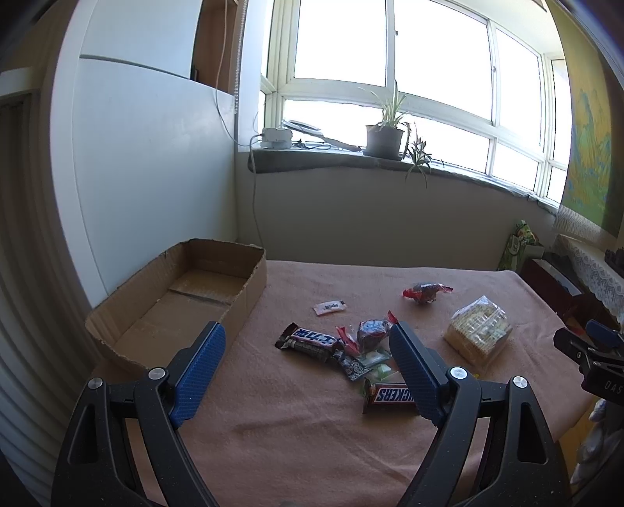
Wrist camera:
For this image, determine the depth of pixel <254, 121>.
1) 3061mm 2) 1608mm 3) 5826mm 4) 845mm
4
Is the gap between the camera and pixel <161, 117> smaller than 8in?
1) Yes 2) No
2
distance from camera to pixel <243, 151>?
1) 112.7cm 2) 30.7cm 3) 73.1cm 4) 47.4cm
3
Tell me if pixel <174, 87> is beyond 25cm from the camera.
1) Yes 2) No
1
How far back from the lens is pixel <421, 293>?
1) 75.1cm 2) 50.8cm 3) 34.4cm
3
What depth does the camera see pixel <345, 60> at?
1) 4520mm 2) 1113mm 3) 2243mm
2
